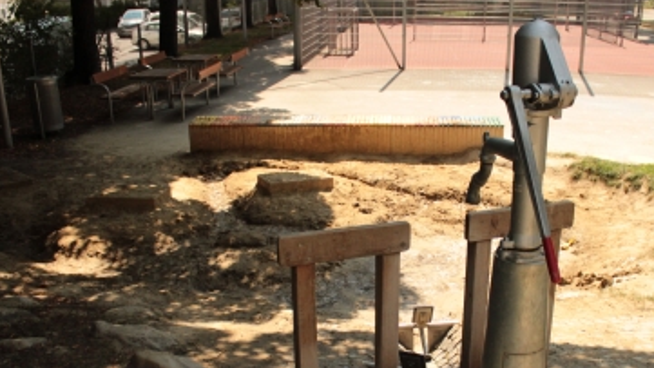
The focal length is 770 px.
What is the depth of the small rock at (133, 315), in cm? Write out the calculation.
Opposite edges: (102, 316), (158, 316)
Actual size ≈ 40.8 cm
Size in the image = 158 - 102 = 56 px
Depth = focal length · actual size / size in the image = 770 · 40.8 / 56 = 561.0 cm
